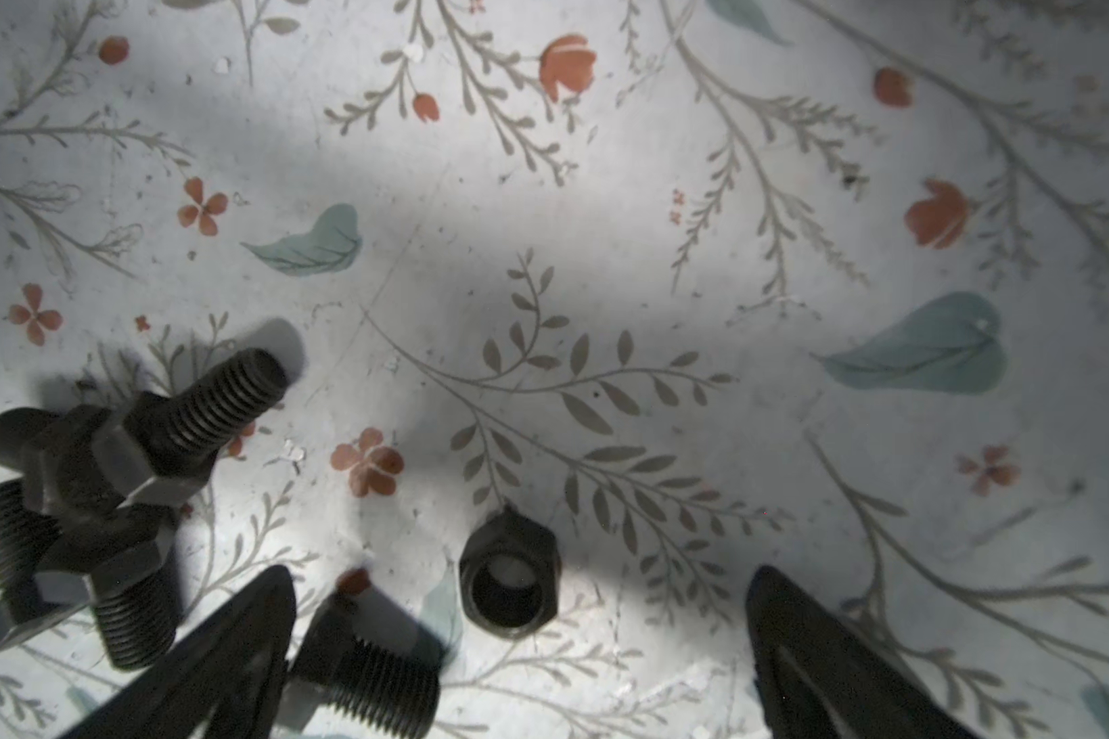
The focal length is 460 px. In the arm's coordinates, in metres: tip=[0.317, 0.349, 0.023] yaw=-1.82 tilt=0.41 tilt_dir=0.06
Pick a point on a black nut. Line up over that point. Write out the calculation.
Black nut: pixel (511, 551)
Where the gripper would land: (522, 564)
Offset right in the image ≈ -0.002 m
Offset up in the image ≈ 0.007 m
Image right, in the arm's axes = (cos(yaw), sin(yaw)) = (cos(-1.82), sin(-1.82)) = (-0.247, -0.969)
Image up, in the arm's axes = (-sin(yaw), cos(yaw)) = (0.969, -0.247)
Move = offset right × image right + offset up × image up = -0.002 × (-0.247, -0.969) + 0.007 × (0.969, -0.247) = (0.007, 0.000) m
New position = tip + move = (0.317, 0.349) + (0.007, 0.000) = (0.324, 0.349) m
Length of the move = √(0.007² + 0.000²) = 0.007 m
Lined up already (within 0.02 m)? 0.007 < 0.02, so yes
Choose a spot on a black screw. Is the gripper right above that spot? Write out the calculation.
Black screw: pixel (137, 618)
Where the gripper would land: (522, 564)
Offset right in the image ≈ -0.093 m
Offset up in the image ≈ -0.015 m
Image right, in the arm's axes = (cos(yaw), sin(yaw)) = (cos(-1.82), sin(-1.82)) = (-0.247, -0.969)
Image up, in the arm's axes = (-sin(yaw), cos(yaw)) = (0.969, -0.247)
Move = offset right × image right + offset up × image up = -0.093 × (-0.247, -0.969) + (-0.015) × (0.969, -0.247) = (0.008, 0.094) m
New position = tip + move = (0.317, 0.349) + (0.008, 0.094) = (0.325, 0.443) m
Length of the move = √(0.008² + 0.094²) = 0.094 m
Lined up (within 0.02 m)? 0.094 ≥ 0.02, so no
